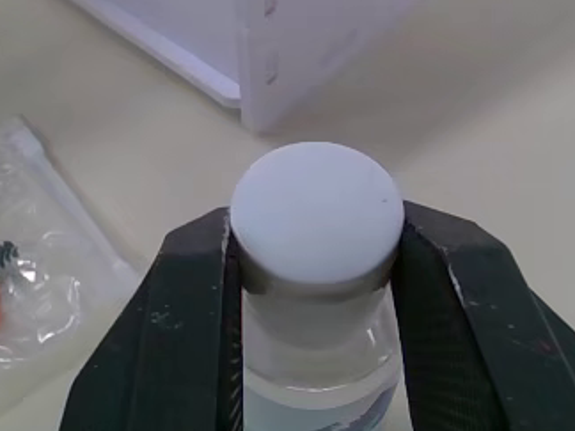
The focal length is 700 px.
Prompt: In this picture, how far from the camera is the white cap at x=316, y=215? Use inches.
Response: Approximately 3.4 inches.

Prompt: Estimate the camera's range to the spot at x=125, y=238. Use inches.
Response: Somewhere near 8.4 inches.

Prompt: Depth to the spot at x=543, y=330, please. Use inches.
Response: I'd estimate 2.7 inches.

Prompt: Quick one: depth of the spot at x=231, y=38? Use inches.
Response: 8.3 inches from the camera.

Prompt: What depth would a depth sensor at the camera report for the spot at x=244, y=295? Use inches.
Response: 3.7 inches from the camera.

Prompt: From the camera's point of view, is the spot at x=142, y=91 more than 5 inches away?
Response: Yes

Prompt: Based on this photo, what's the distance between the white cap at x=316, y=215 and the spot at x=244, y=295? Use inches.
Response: ~0.6 inches

